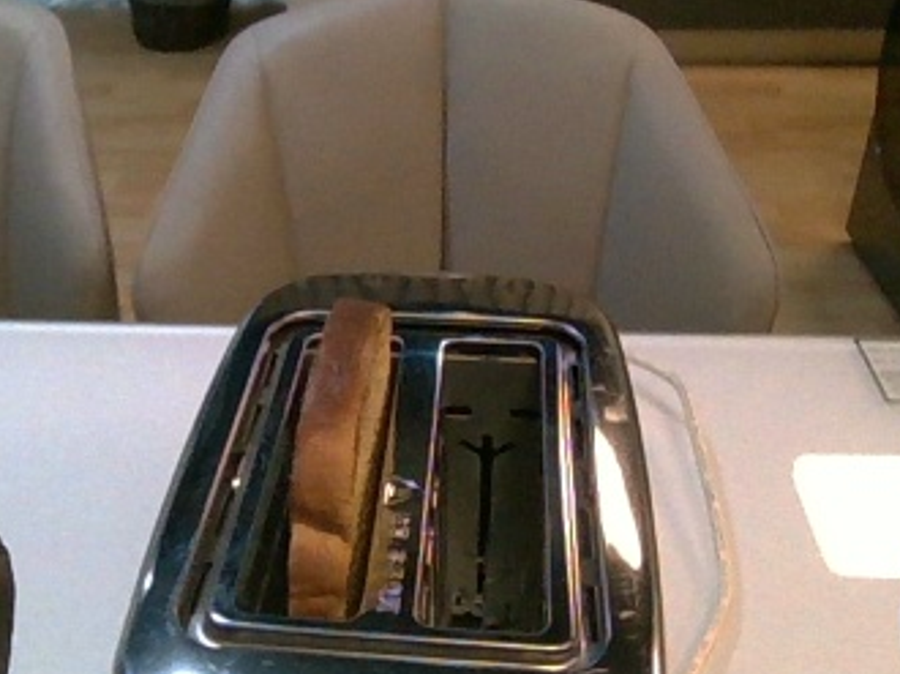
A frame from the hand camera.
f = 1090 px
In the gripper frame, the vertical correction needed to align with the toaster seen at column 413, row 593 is 14 cm down.
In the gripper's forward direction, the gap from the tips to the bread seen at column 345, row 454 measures 17 cm.
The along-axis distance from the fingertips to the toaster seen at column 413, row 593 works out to 15 cm.
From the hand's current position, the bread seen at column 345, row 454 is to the left.
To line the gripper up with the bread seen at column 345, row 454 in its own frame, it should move 2 cm left and 11 cm down.
